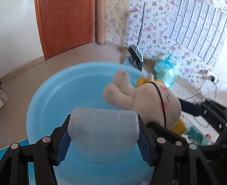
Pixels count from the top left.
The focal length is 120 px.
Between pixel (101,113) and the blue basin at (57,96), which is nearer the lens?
Pixel (101,113) is closer to the camera.
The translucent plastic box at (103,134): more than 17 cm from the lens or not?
no
